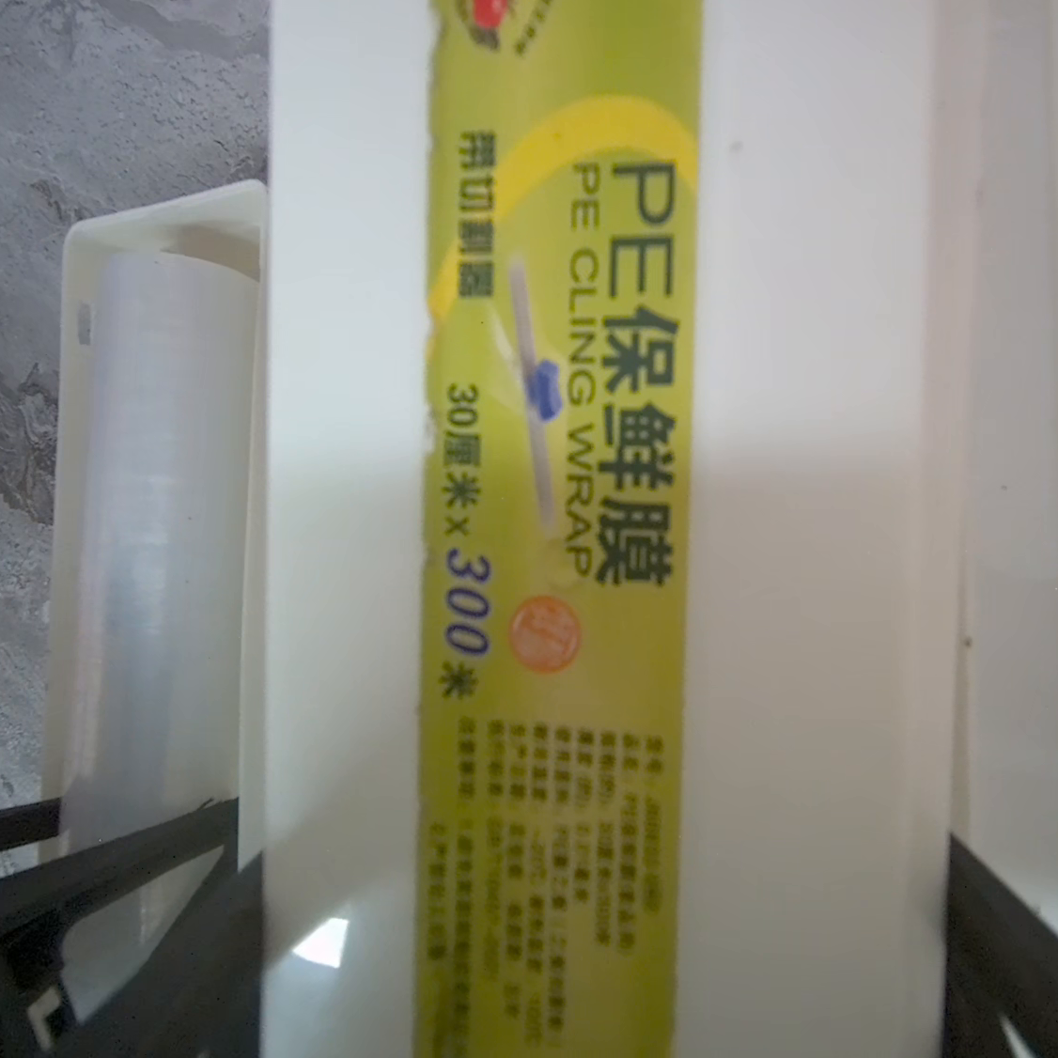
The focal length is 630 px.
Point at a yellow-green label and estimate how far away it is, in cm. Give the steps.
Location: (566, 88)
Endpoints: (428, 499), (687, 504)
Apparent size = √((687 - 428)² + (504 - 499)²) = 259 px
Real size ≈ 2.8 cm
Distance from the camera = focal length × real size / apparent size = 630 × 2.8 / 259 = 6.8 cm
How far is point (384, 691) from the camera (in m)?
0.070
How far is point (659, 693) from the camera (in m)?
0.067
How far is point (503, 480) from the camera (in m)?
0.068
